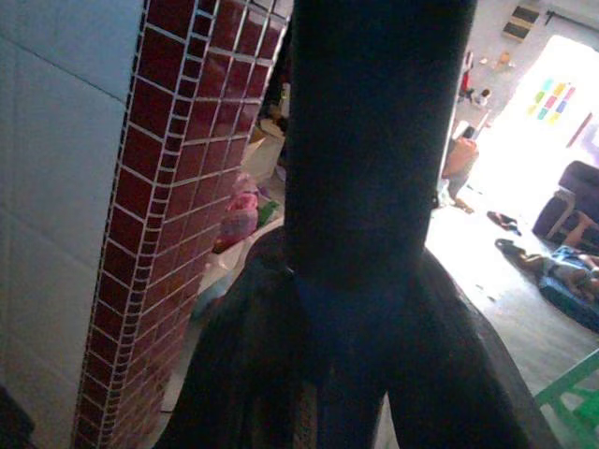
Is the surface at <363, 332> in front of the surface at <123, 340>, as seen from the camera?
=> Yes.
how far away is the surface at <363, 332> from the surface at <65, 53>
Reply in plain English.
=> My estimate is 0.46m.
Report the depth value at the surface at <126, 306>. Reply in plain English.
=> Estimated at 0.47m.
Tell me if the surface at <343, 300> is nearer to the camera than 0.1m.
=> Yes.
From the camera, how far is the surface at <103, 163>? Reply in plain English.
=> 0.42m, roughly.
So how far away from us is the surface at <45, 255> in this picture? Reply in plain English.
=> 0.52m from the camera.
